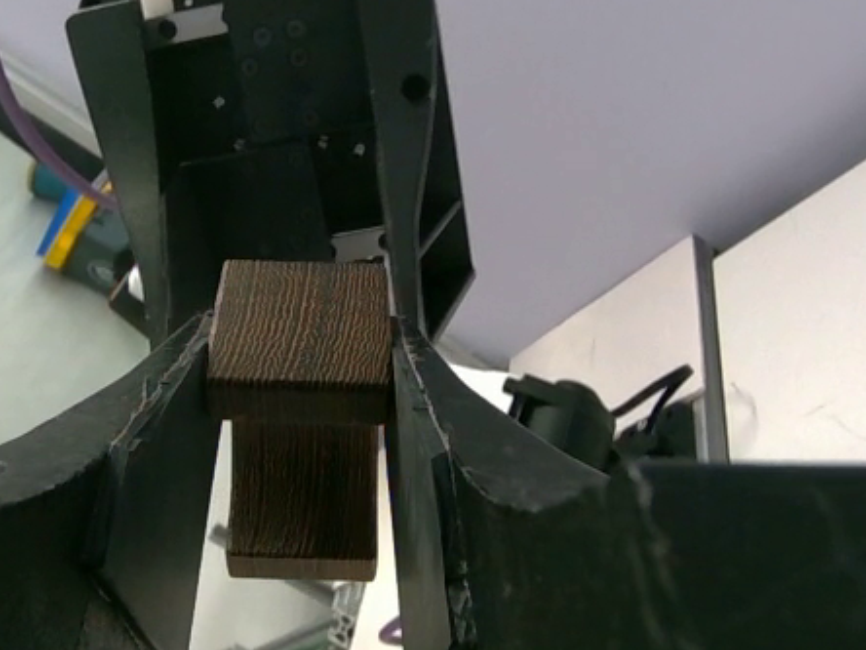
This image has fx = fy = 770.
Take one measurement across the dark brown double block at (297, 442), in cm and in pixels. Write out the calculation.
True size ≈ 5.7 cm
Opposite edges: (295, 576), (302, 263)
Size in pixels = √((302 − 295)² + (576 − 263)²) = 313 px
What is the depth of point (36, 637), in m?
0.061
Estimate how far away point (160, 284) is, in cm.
18.6
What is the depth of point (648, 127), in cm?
69.2
